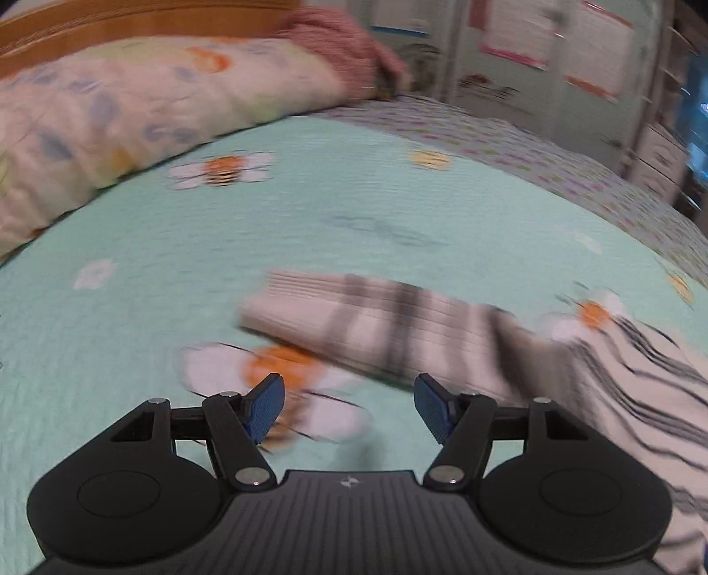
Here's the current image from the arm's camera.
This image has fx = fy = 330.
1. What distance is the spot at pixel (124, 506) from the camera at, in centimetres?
4.2
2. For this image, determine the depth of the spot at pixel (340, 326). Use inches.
9.8
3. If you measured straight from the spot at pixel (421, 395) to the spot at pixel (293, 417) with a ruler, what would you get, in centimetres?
9.9
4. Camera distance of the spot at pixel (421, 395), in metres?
0.125
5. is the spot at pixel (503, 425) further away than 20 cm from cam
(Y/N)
N
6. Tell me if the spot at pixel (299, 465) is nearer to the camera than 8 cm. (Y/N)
N
